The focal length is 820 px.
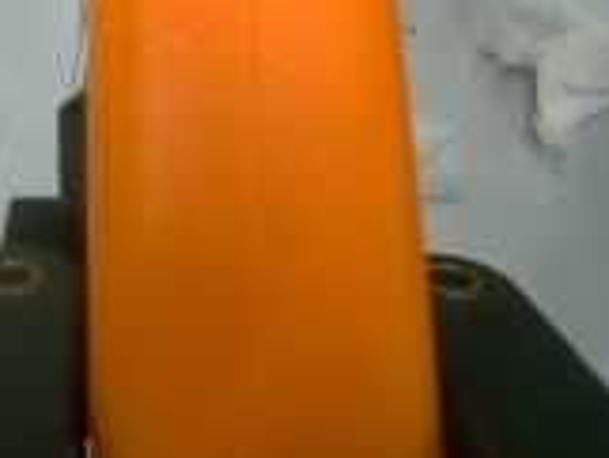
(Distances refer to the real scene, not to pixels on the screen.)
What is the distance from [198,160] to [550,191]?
17.2 centimetres

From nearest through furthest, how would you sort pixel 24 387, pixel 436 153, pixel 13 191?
pixel 24 387, pixel 13 191, pixel 436 153

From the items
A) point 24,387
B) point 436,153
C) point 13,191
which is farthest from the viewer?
point 436,153

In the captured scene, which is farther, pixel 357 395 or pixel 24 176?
pixel 24 176

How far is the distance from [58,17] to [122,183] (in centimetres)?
15.0

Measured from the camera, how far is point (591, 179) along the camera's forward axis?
23.2 centimetres

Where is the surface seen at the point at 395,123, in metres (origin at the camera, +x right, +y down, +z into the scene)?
(0.008, -0.009, 0.077)

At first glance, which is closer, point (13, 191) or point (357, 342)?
point (357, 342)

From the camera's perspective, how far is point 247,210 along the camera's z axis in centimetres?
7.1

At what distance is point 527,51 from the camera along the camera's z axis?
226mm

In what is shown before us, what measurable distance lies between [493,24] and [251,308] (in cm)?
18.1

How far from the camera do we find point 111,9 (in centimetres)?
7.4

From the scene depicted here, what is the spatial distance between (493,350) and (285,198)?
0.083ft

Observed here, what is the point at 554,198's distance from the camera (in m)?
0.227

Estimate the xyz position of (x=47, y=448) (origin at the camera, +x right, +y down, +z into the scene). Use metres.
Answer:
(-0.019, 0.016, 0.059)

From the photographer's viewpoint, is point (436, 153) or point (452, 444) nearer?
point (452, 444)

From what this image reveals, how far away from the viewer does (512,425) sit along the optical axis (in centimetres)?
7.0

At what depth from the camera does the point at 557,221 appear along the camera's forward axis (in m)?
0.225

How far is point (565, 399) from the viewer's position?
74 millimetres

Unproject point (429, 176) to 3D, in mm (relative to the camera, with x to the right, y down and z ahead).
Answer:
(30, -13, 218)

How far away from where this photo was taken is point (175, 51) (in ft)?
0.238

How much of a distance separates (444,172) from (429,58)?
1.26 inches
